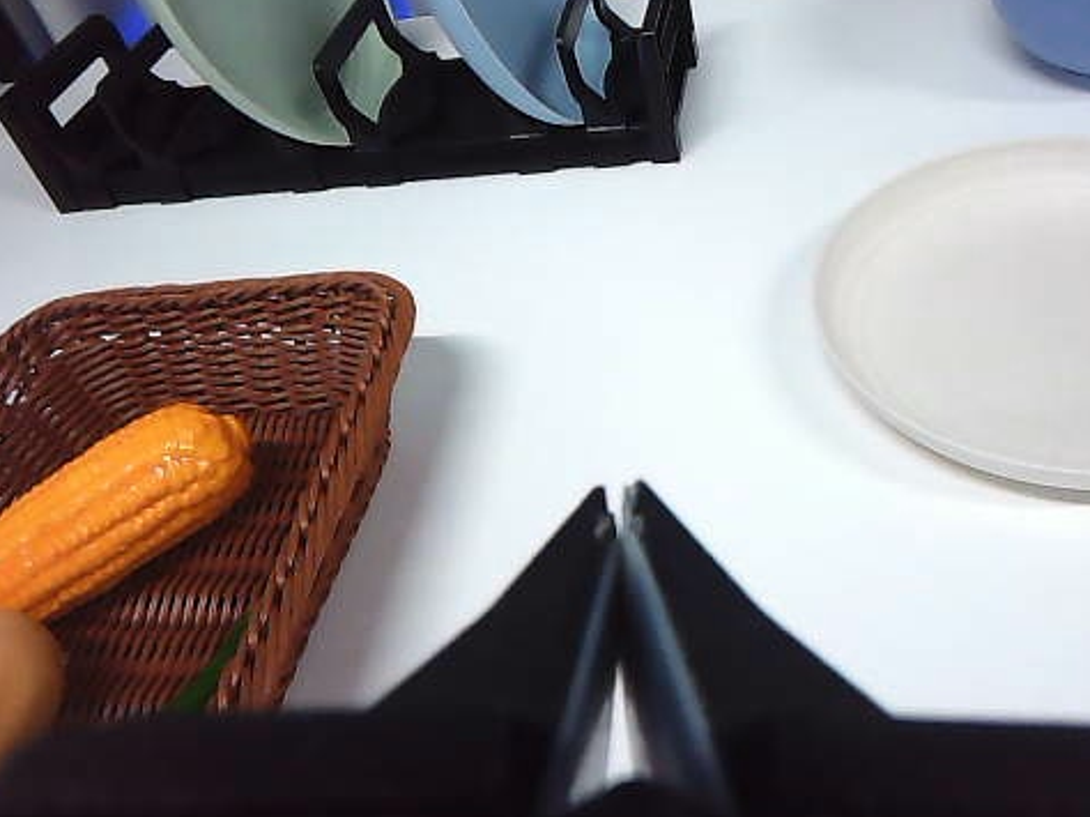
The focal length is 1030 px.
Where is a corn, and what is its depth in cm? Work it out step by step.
Position in the image: (86, 514)
Edge pixels: (42, 481), (110, 588)
Size in the image = √((110 - 42)² + (588 - 481)²) = 127 px
Real size ≈ 4.7 cm
Depth = focal length · real size / size in the image = 1030 · 4.7 / 127 = 38.1 cm
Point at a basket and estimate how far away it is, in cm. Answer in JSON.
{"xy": [212, 304], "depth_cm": 45.3}
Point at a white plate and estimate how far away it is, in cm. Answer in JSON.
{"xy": [1084, 321], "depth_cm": 42.5}
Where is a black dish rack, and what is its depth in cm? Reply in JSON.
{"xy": [396, 157], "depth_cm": 61.6}
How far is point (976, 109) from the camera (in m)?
0.565
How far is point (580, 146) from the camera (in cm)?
59.1
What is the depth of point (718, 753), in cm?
7.4
